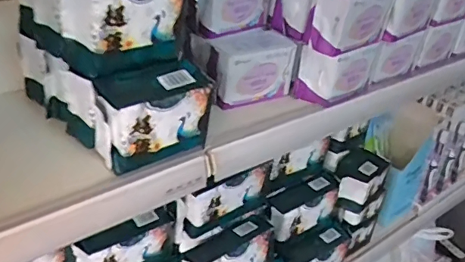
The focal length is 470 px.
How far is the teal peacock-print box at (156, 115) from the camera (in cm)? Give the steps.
Opposite edges: (106, 115), (213, 90)
True size ≈ 11.4 cm
Size in pixels = √((213 − 106)² + (115 − 90)²) = 110 px
Depth = focal length × true size ÷ size in pixels = 470 × 11.4 ÷ 110 = 48.7 cm
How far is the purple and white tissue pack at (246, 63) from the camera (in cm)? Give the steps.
Opposite edges: (215, 71), (295, 53)
True size ≈ 11.0 cm
Size in pixels = √((295 − 215)² + (71 − 53)²) = 82 px
Depth = focal length × true size ÷ size in pixels = 470 × 11.0 ÷ 82 = 63.0 cm
